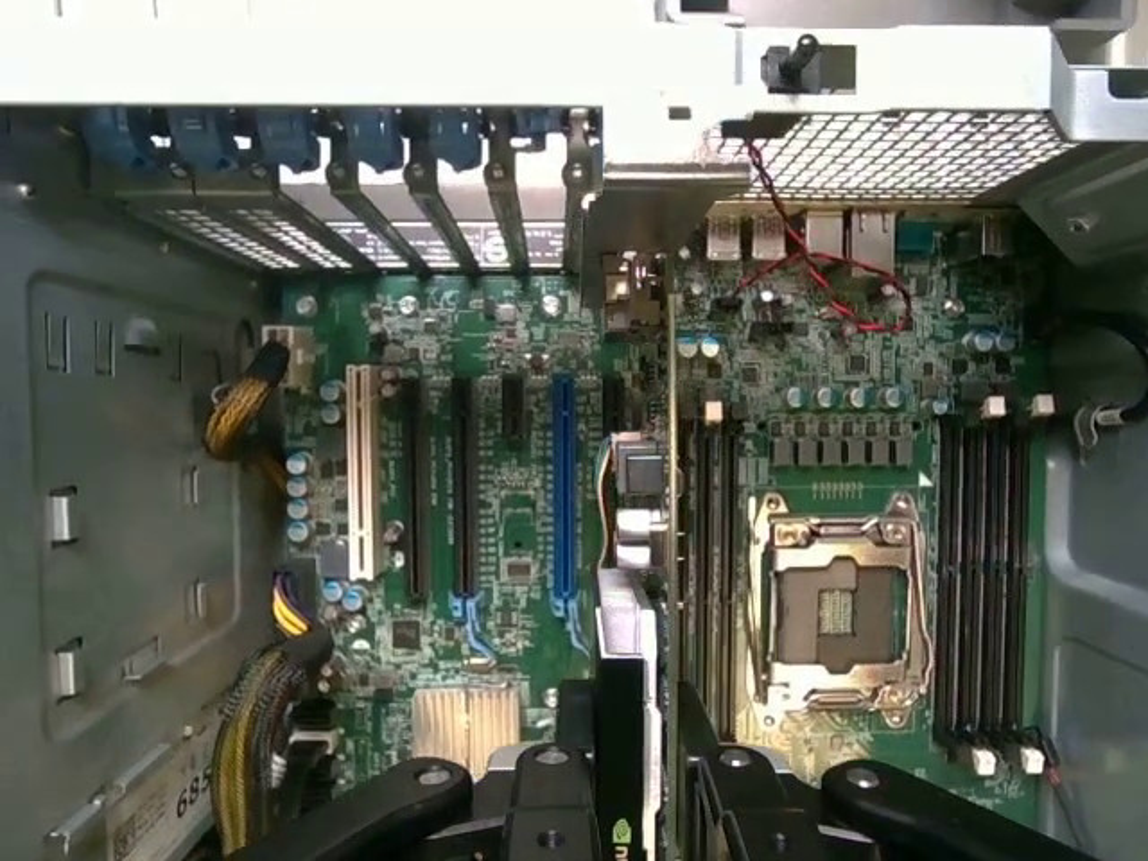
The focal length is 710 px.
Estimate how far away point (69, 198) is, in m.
0.173
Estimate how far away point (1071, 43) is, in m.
0.278
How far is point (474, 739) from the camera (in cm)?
29.5
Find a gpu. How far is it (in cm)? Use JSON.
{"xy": [630, 619], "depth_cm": 13.5}
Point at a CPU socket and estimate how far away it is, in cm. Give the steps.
Position in the image: (834, 608)
Opposite edges: (841, 517), (841, 709)
Apparent span = 709 - 517 = 192 px
True span ≈ 8.2 cm
Depth = focal length · true span / apparent span = 710 · 8.2 / 192 = 30.3 cm
